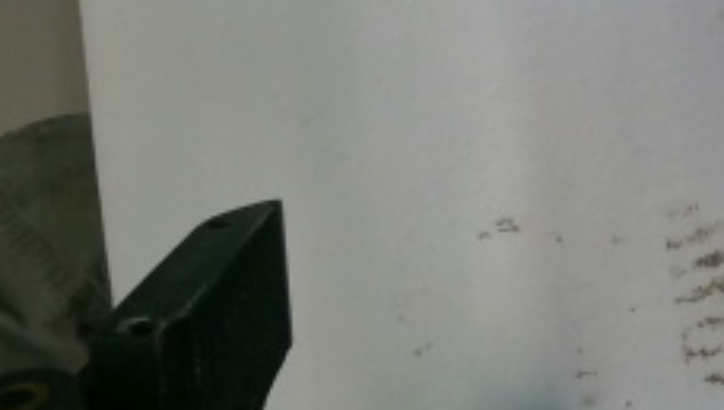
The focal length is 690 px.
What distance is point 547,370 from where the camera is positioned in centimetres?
26.2

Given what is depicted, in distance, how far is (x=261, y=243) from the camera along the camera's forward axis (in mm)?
96

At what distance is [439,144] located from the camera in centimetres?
27.5

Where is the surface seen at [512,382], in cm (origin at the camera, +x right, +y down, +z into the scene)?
(5.9, 7.0, 26.5)

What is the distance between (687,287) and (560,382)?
6.2cm

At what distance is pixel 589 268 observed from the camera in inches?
10.29

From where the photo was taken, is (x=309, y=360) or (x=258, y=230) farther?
(x=309, y=360)

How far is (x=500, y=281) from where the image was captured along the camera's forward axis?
0.879 feet

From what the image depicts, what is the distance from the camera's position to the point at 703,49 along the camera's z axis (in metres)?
0.257

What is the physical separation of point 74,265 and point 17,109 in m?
0.718

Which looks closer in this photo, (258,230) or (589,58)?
(258,230)

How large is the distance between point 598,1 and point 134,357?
9.75 inches

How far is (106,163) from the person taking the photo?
0.303m

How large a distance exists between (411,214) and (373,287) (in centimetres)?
3.3

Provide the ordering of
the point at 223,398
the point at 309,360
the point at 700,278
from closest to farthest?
1. the point at 223,398
2. the point at 700,278
3. the point at 309,360

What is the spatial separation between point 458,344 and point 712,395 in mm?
100

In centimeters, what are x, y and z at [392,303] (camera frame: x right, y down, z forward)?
(1.3, 3.9, 27.6)

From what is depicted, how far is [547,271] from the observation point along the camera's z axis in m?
0.264

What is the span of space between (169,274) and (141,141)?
0.755 ft

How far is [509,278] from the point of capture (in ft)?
0.877

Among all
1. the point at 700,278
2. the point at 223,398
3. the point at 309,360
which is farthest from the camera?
the point at 309,360

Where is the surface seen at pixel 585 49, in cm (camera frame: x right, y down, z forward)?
(8.9, -6.2, 26.6)
